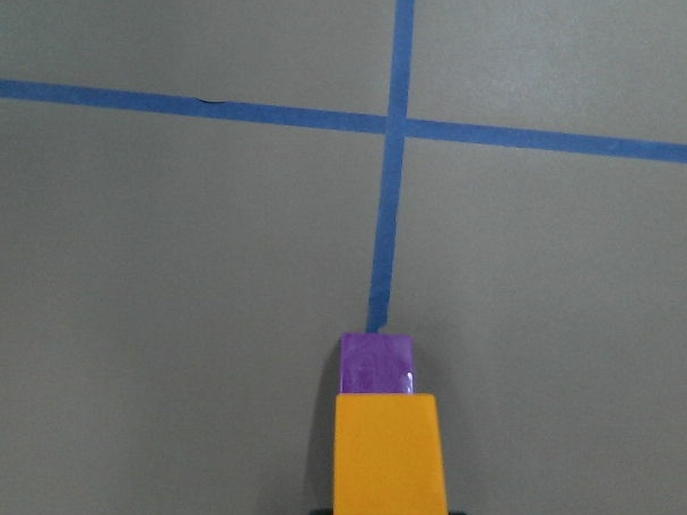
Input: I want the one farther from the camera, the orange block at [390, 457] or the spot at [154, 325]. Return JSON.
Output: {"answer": "spot at [154, 325]"}
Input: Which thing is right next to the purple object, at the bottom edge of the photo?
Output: An orange block is right next to the purple object.
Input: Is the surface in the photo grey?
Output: Yes, it is grey.
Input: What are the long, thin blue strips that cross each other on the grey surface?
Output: They look like strips of blue tape.
